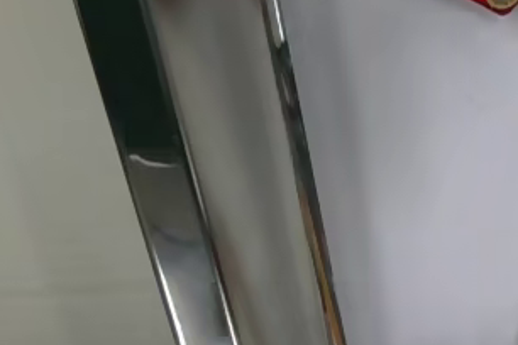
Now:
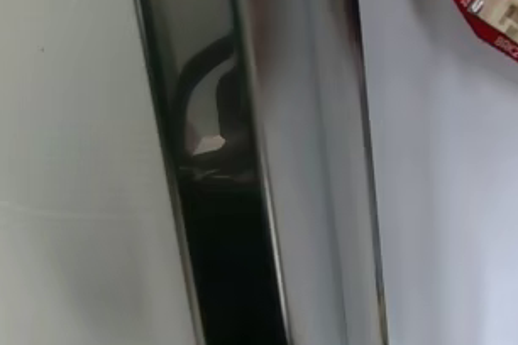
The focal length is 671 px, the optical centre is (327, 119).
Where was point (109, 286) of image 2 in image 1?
[94, 165]
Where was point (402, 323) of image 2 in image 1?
[329, 191]
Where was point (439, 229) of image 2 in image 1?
[351, 107]
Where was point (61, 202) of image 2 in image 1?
[50, 95]
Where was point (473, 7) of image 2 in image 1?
out of view
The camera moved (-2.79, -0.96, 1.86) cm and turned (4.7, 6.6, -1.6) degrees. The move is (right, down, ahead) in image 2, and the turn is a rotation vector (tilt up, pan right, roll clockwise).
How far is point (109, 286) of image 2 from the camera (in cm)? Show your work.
Match in image 1: (94, 165)
Lens distortion: small
Without the rotation = (94, 165) rotated by (-4.7, -6.6, 1.6) degrees = (-1, 216)
Shift in x = -1 − 109 = -110 px
Pixels from centre = -1 − 327 = -328 px
Depth = (focal length × move right − pixels from centre × move ahead) / shift = (671 × (-2.79) − (-328) × 1.86) / (-110) = (-1872.09 − (-610.08)) / (-110) = -1262.01 / (-110) = 11.5 cm
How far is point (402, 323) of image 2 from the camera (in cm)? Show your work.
Match in image 1: (329, 191)
Lens distortion: small
Without the rotation = (329, 191) rotated by (-4.7, -6.6, 1.6) degrees = (248, 247)
Shift in x = 248 − 402 = -154 px
Pixels from centre = 248 − 327 = -79 px
Depth = (focal length × move right − pixels from centre × move ahead) / shift = (671 × (-2.79) − (-79) × 1.86) / (-154) = (-1872.09 − (-146.94)) / (-154) = -1725.15 / (-154) = 11.2 cm
